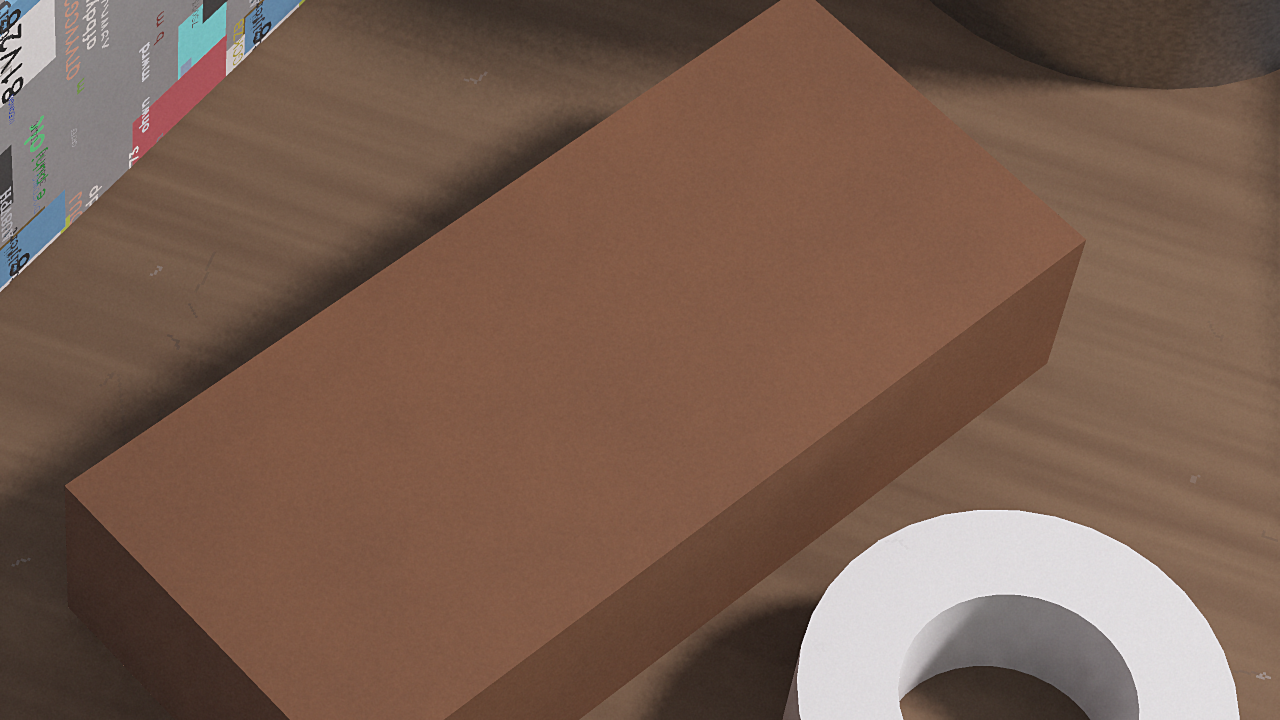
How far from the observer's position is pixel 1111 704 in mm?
563

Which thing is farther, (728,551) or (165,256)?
(165,256)

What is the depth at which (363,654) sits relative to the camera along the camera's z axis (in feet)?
1.742

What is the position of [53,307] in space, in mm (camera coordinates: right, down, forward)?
(-83, -7, 593)

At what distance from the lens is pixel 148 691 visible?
22.03 inches

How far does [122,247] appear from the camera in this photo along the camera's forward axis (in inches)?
23.61

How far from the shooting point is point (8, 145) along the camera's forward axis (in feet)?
1.864

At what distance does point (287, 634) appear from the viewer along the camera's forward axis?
531 millimetres

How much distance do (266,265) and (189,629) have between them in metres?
0.082

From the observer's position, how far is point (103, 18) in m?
0.571

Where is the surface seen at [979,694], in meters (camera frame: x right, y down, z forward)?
(0.046, 0.046, 0.572)

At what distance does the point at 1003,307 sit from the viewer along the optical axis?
57.4 centimetres

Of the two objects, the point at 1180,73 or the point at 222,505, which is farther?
the point at 1180,73

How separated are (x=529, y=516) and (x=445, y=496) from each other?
0.011 meters

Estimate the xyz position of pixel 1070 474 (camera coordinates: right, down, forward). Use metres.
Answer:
(0.061, 0.016, 0.594)

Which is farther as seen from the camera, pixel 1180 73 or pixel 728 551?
pixel 1180 73

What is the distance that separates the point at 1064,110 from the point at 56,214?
5.98 inches

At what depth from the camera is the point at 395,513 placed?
543 mm

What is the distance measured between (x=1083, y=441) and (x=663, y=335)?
0.232ft

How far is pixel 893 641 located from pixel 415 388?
0.071m

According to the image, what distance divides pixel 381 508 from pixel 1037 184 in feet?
0.426
